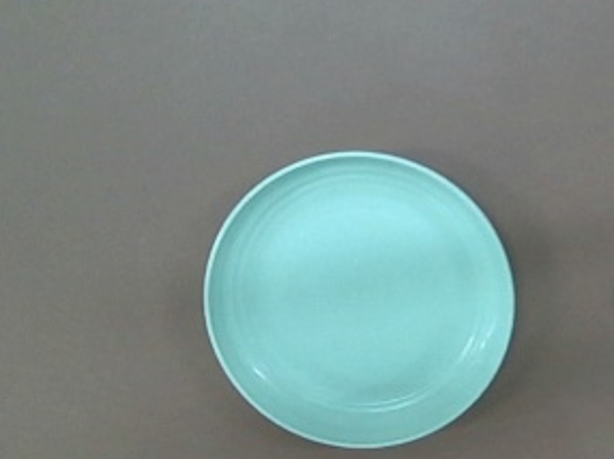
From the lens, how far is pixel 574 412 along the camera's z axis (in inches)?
21.84

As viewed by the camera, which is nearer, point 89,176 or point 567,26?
point 567,26

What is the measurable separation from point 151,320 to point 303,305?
0.104 metres

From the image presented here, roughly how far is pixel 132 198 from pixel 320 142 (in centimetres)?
12.7

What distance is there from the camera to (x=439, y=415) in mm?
544

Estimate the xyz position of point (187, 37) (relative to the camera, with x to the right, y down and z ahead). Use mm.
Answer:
(-70, -115, 542)

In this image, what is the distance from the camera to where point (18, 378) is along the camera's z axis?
1.975 feet

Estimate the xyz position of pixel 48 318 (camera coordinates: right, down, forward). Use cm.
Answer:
(-17.1, 6.1, 59.0)

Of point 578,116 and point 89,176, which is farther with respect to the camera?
point 89,176

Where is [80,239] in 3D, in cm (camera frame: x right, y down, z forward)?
(-14.5, 0.8, 57.6)

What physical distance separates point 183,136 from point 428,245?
169 mm

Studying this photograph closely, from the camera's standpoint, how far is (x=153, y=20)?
0.542m

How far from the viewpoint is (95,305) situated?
584mm

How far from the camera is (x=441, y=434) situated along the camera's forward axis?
0.570m

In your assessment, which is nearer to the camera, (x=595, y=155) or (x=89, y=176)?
(x=595, y=155)

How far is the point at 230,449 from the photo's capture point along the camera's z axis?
1.945 feet

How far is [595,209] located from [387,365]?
17.4 cm

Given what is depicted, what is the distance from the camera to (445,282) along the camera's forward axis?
1.779 feet

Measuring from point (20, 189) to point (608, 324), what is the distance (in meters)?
0.395

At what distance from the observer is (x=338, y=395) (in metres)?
0.566

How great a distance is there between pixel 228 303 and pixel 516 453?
0.226m
